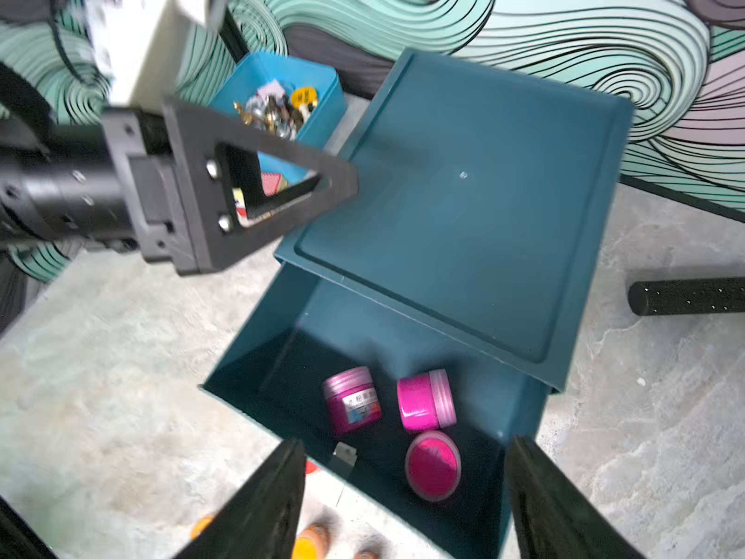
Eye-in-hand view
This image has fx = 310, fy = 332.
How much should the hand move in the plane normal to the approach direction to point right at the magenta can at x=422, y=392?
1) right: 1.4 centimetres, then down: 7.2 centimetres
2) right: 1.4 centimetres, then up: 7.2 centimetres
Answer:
1) right: 1.4 centimetres, then down: 7.2 centimetres
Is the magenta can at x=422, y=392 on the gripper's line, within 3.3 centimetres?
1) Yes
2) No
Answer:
2) No
